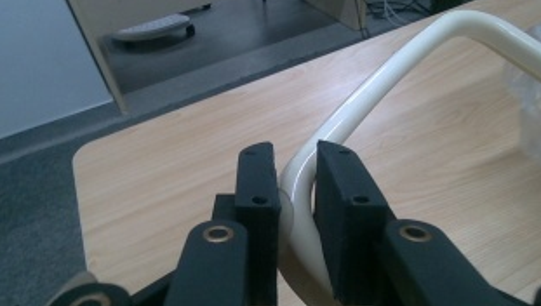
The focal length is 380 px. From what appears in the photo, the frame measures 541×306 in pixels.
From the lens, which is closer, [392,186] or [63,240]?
[392,186]

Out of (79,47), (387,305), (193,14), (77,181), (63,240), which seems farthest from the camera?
(193,14)

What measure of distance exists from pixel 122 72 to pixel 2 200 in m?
0.800

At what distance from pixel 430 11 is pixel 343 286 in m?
1.789

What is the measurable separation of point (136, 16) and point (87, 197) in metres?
1.181

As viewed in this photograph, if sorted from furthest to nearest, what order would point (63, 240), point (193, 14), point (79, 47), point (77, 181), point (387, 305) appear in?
1. point (193, 14)
2. point (79, 47)
3. point (63, 240)
4. point (77, 181)
5. point (387, 305)

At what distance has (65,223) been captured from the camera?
3.653 feet

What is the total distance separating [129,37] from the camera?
1.856 metres

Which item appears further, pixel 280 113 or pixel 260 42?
pixel 260 42

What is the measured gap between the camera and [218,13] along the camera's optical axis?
6.974ft

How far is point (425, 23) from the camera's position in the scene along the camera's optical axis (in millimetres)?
555

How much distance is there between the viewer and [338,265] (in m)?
0.077

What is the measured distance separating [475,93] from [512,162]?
0.109 meters

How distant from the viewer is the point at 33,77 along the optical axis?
4.198ft

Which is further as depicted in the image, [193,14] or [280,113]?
[193,14]

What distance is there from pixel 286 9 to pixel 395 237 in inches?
85.48

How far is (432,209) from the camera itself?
0.317 metres

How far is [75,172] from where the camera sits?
1.289 feet

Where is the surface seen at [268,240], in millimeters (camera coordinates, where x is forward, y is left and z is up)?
(77, 0, -18)

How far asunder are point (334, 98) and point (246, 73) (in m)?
1.236

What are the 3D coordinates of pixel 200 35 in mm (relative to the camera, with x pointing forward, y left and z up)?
(1947, 363, 610)

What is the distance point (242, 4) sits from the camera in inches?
86.14

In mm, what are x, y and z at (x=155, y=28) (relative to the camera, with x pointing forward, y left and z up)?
(1843, 569, 615)
